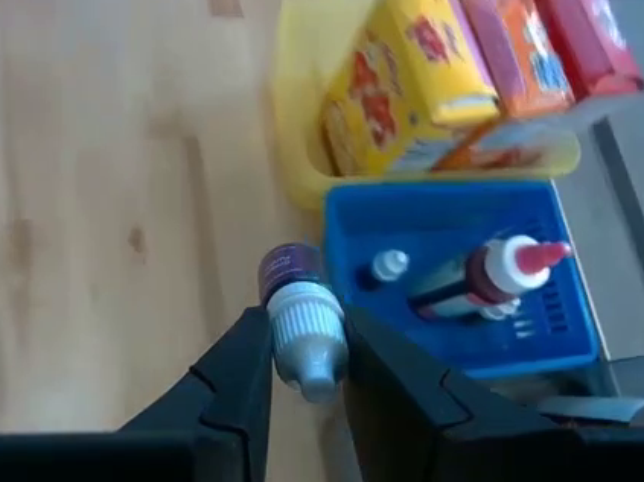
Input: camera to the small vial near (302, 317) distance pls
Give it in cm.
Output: ~9.6 cm
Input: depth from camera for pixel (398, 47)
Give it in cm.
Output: ~25.0 cm
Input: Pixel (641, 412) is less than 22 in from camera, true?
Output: yep
